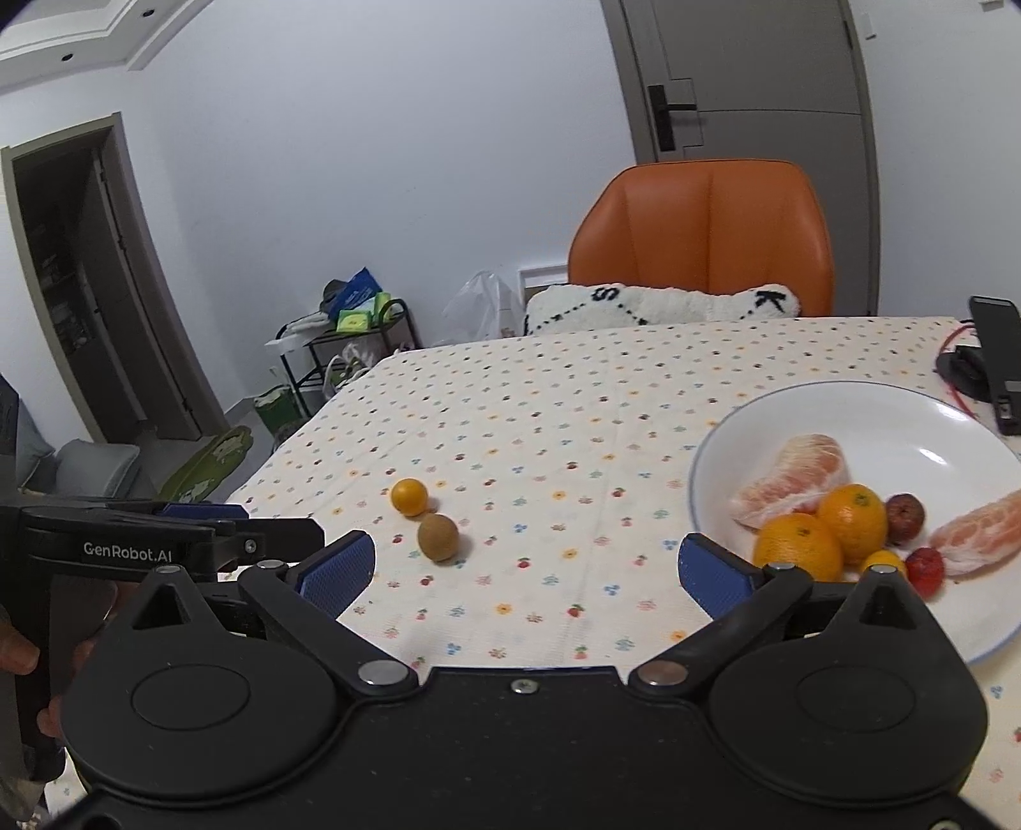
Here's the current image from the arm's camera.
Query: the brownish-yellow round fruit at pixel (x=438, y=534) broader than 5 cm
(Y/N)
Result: N.
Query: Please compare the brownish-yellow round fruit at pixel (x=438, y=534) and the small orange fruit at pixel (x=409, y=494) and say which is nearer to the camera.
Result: brownish-yellow round fruit
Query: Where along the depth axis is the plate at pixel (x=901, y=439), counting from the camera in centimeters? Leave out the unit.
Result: 22.6
